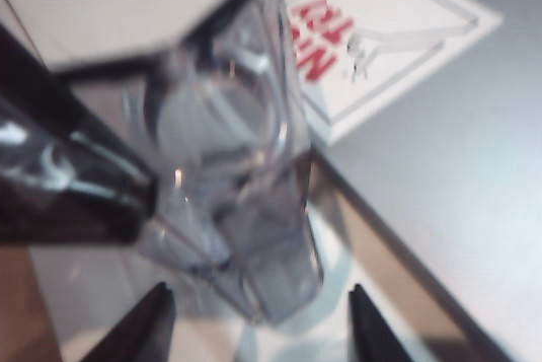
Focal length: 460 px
How far is the white red-lettered sticker at [381, 43] from the tool's pointing line, up or down, in the wrist camera image (mm)?
I'd say 7 mm up.
Compute the distance along the gripper's forward axis from the finger tips to the white red-lettered sticker at [381, 43]. I need it in mm.
Roughly 124 mm.
do i go right to grab the white red-lettered sticker at [381, 43]? Yes or no?
yes
side-to-side offset of the laptop at [524, 133] from fingertips
I need it in mm.
81 mm right or so.
